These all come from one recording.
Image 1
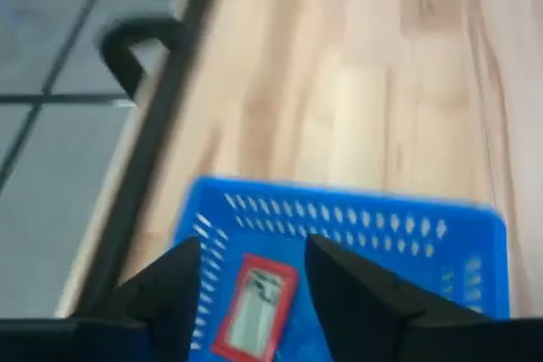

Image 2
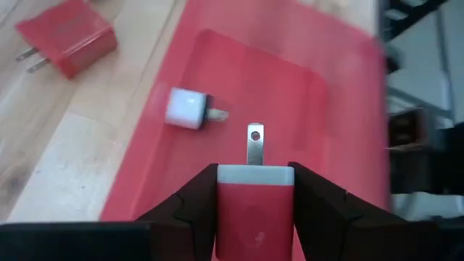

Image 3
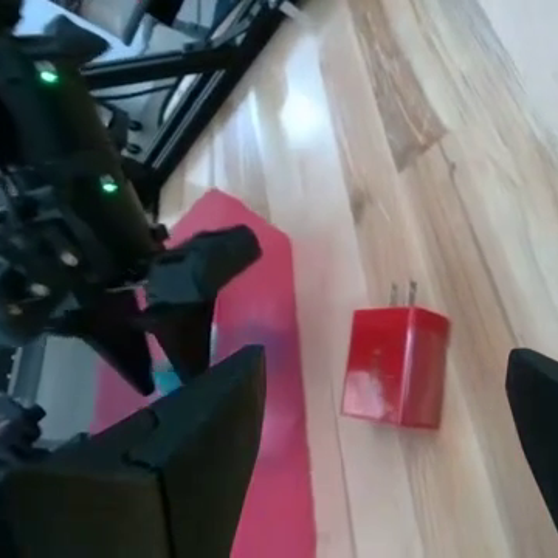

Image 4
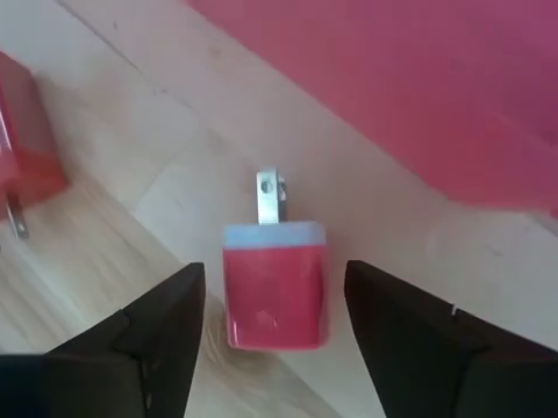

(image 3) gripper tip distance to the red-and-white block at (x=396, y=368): 5.2 in
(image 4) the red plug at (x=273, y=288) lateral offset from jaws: 0.1 in left
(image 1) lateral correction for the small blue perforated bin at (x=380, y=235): Right
